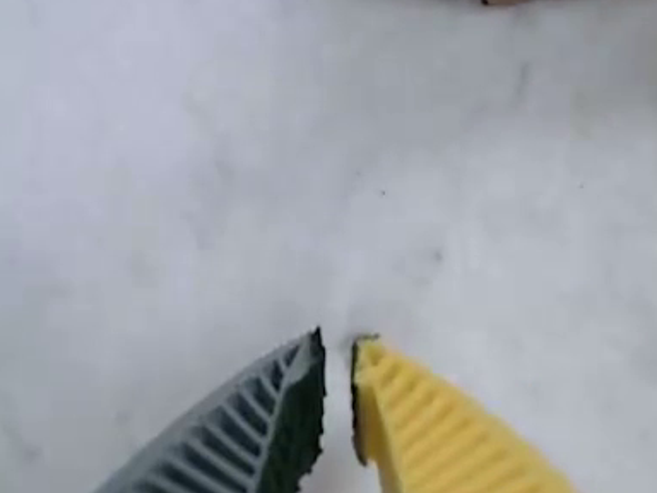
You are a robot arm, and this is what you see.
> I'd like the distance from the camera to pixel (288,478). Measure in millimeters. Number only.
106
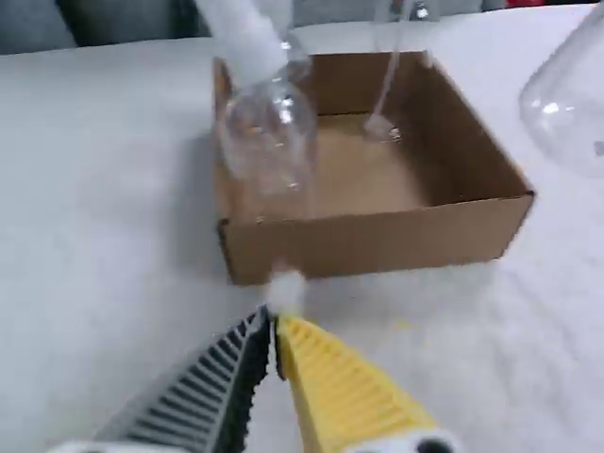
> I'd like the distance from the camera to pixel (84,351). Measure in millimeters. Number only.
220
